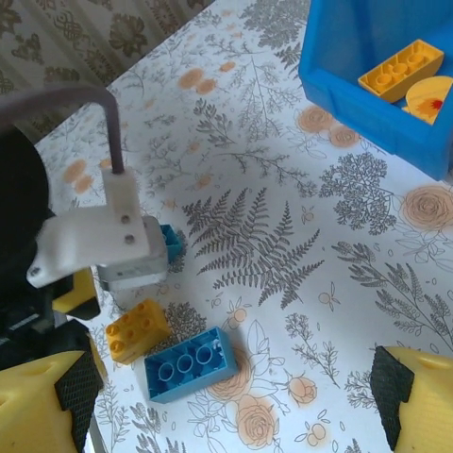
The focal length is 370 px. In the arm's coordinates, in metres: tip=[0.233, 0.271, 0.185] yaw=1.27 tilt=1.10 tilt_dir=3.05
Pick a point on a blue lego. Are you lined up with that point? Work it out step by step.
Blue lego: pixel (195, 363)
Going straight down, the gripper lands at: (342, 435)
Offset right in the picture: about -0.091 m
Offset up in the picture: about 0.049 m
Picture right, in the arm's axes = (cos(yaw), sin(yaw)) = (cos(1.27), sin(1.27)) = (0.296, 0.955)
Picture up, in the arm's axes = (-sin(yaw), cos(yaw)) = (-0.955, 0.296)
Move = offset right * picture right + offset up * picture up = -0.091 * (0.296, 0.955) + 0.049 * (-0.955, 0.296) = (-0.074, -0.072) m
Target = tip + move = (0.233, 0.271) + (-0.074, -0.072) = (0.159, 0.199) m
Length of the move = sqrt((-0.074)^2 + (-0.072)^2) = 0.103 m
Lined up (within 0.02 m)? 0.103 >= 0.02, so no
